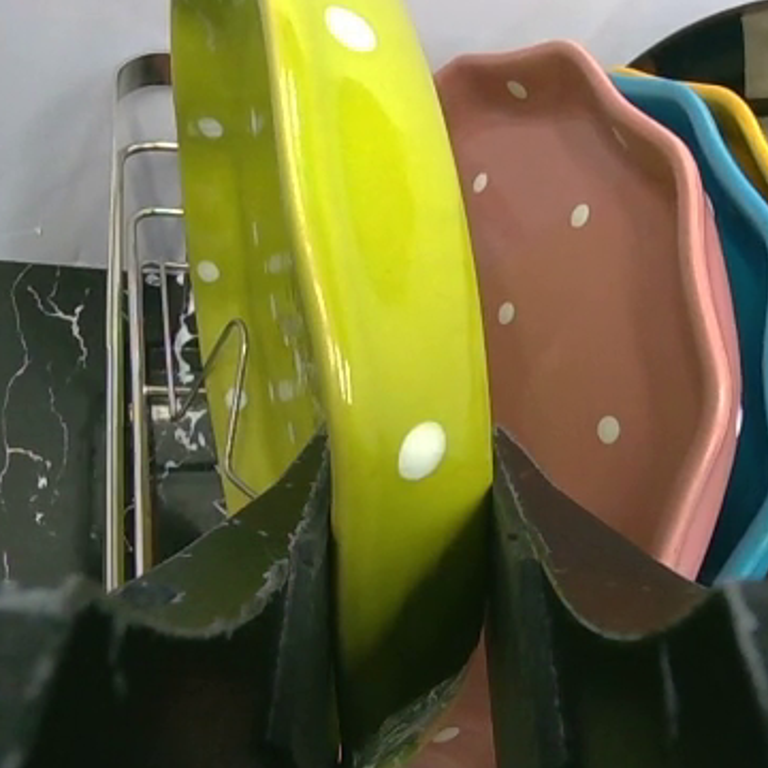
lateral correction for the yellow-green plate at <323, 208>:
left
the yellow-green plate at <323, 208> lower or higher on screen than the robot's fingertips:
higher
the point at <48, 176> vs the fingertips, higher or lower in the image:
higher
